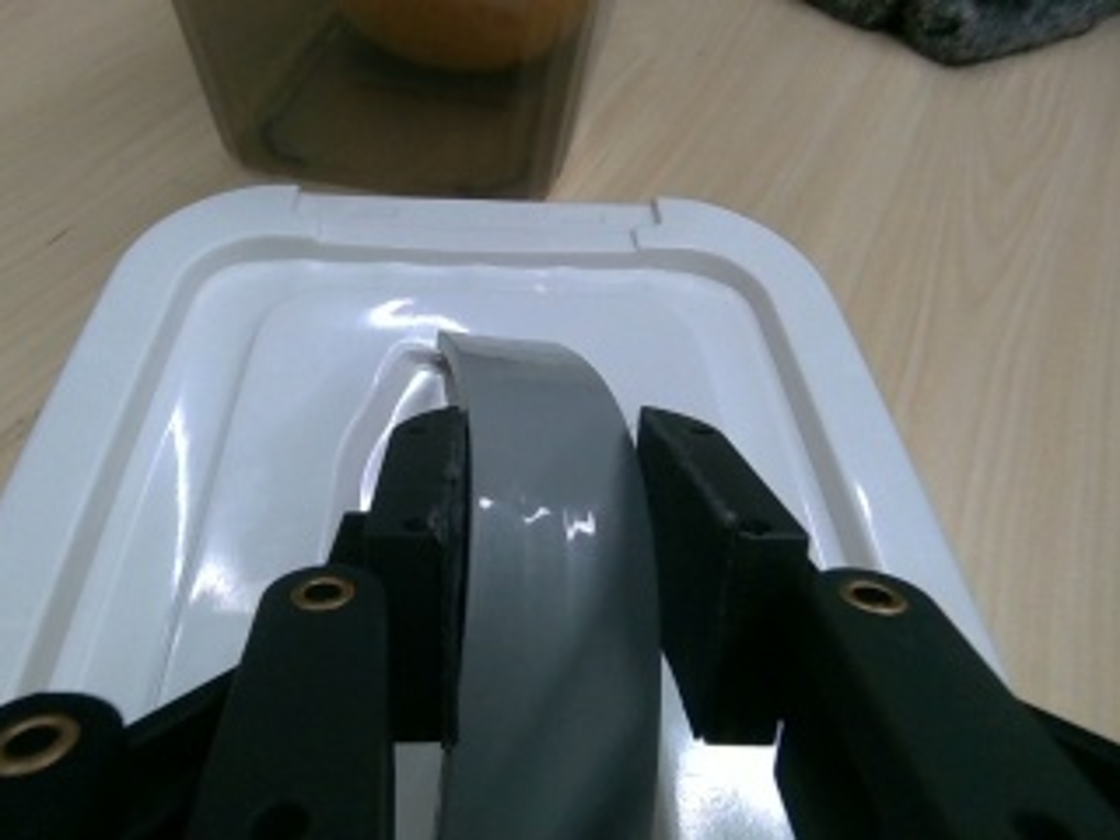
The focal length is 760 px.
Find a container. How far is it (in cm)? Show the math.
Pixel: (404, 96)
Edge pixels: (208, 99), (575, 99)
Size in the image = 575 - 208 = 367 px
Real size ≈ 12.2 cm
Distance = focal length * real size / size in the image = 760 * 12.2 / 367 = 25.3 cm
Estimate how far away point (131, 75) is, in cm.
32.0
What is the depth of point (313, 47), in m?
0.231
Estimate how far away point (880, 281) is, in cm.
25.5
